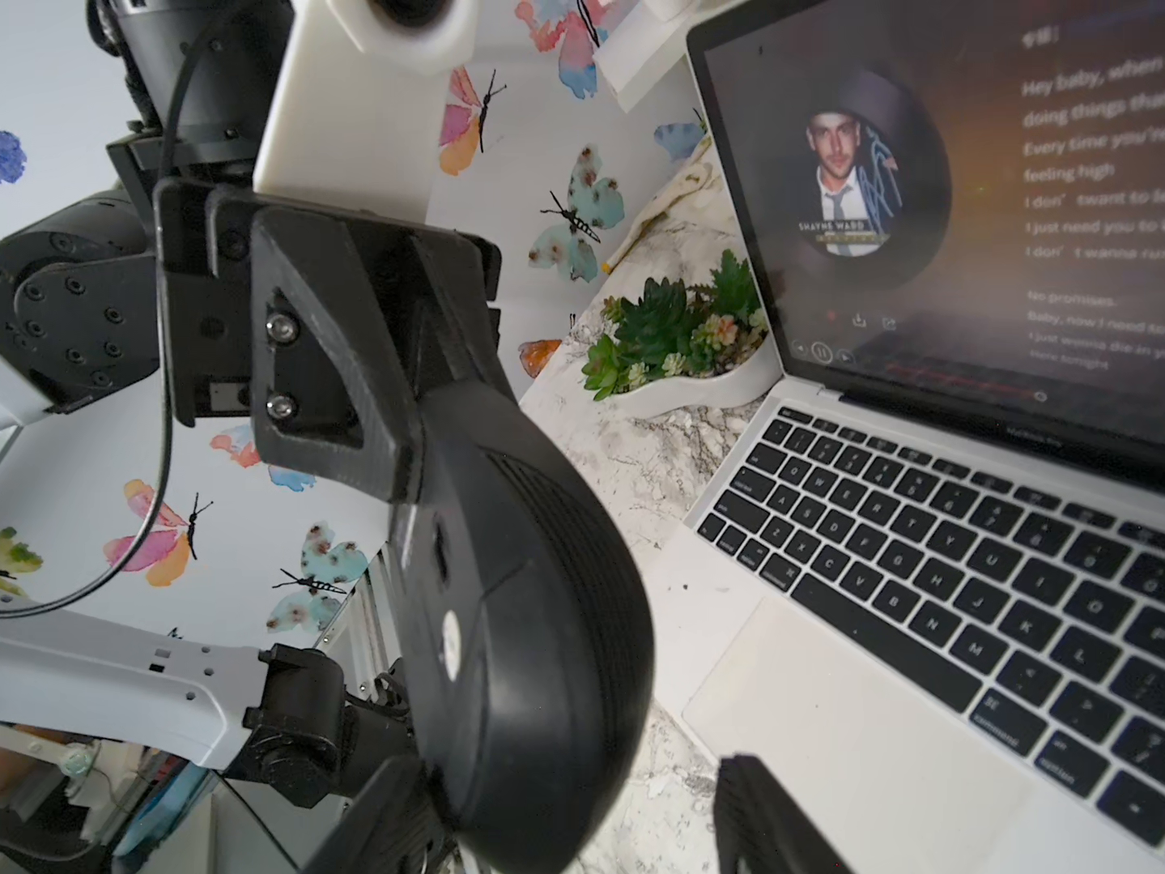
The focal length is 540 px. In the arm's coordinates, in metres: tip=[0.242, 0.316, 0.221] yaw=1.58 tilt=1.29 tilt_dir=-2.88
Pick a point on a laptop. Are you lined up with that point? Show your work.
Laptop: at (987, 581)
Where the gripper would land if lowered vertically: (585, 797)
Gap right in the picture ≈ 0.070 m
Gap up in the picture ≈ 0.111 m
Picture right, in the arm's axes = (cos(yaw), sin(yaw)) = (cos(1.58), sin(1.58)) = (-0.009, 1.000)
Picture up, in the arm's axes = (-sin(yaw), cos(yaw)) = (-1.000, -0.009)
Move = gap right × picture right + gap up × picture up = 0.070 × (-0.009, 1.000) + 0.111 × (-1.000, -0.009) = (-0.112, 0.069) m
Target = tip + move = (0.242, 0.316) + (-0.112, 0.069) = (0.130, 0.385) m
Distance to move = √((-0.112)² + 0.069²) = 0.132 m
Lined up (within 0.02 m)? 0.132 ≥ 0.02, so no
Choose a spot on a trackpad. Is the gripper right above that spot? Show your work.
Trackpad: at (895, 778)
Where the gripper would land if lowered vertically: (585, 797)
Gap right in the picture ≈ 0.005 m
Gap up in the picture ≈ 0.046 m
Picture right, in the arm's axes = (cos(yaw), sin(yaw)) = (cos(1.58), sin(1.58)) = (-0.009, 1.000)
Picture up, in the arm's axes = (-sin(yaw), cos(yaw)) = (-1.000, -0.009)
Move = gap right × picture right + gap up × picture up = 0.005 × (-0.009, 1.000) + 0.046 × (-1.000, -0.009) = (-0.046, 0.005) m
Target = tip + move = (0.242, 0.316) + (-0.046, 0.005) = (0.196, 0.321) m
Distance to move = √((-0.046)² + 0.005²) = 0.046 m
Lined up (within 0.02 m)? 0.046 ≥ 0.02, so no
